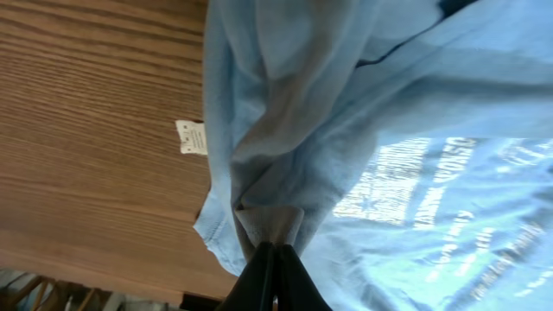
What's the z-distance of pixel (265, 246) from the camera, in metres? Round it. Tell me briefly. In this image, the depth of pixel (265, 246) is roughly 0.09 metres.
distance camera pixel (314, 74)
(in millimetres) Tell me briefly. Pixel (314, 74) has a depth from the camera of 131 millimetres.
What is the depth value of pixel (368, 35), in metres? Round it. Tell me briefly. The distance from the camera to pixel (368, 35) is 0.12 metres.
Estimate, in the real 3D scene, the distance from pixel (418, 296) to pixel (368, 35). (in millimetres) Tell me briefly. The distance separating pixel (418, 296) and pixel (368, 35) is roughly 262 millimetres.
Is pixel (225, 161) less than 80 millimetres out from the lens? No.
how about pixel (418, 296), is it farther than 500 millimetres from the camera No.
